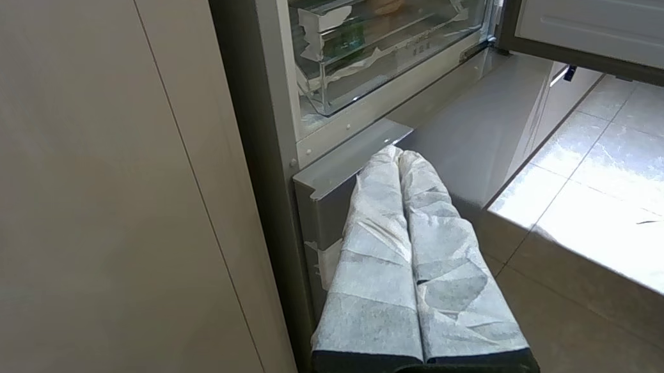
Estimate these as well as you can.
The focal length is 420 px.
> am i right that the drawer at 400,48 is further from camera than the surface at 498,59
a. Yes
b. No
b
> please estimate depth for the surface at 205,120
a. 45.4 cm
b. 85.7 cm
a
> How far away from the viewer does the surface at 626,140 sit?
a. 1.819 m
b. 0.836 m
a
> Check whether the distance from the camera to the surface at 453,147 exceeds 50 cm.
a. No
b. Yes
b
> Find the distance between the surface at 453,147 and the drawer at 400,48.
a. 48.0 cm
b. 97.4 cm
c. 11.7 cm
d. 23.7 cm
d
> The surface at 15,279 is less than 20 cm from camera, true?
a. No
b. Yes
a
